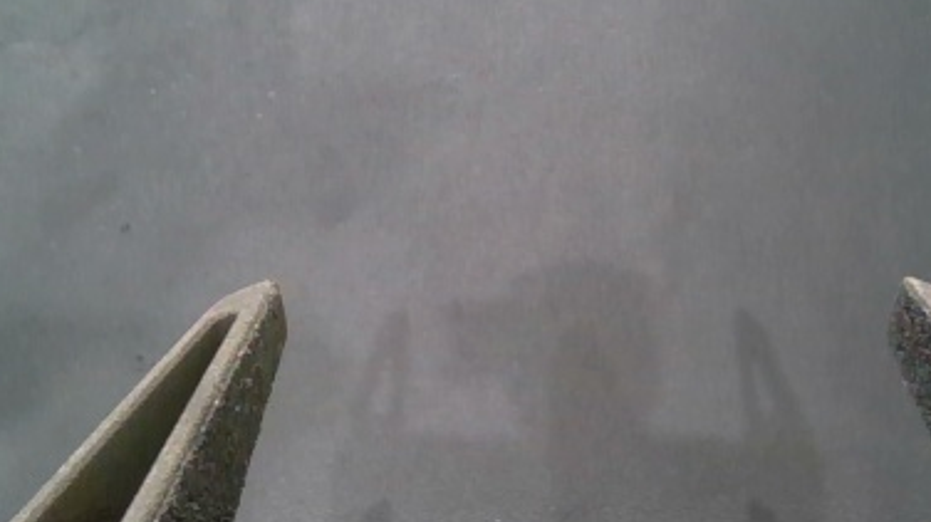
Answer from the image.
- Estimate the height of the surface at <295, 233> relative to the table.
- 0mm
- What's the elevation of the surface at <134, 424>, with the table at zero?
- 123mm
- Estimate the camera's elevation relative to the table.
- 213mm
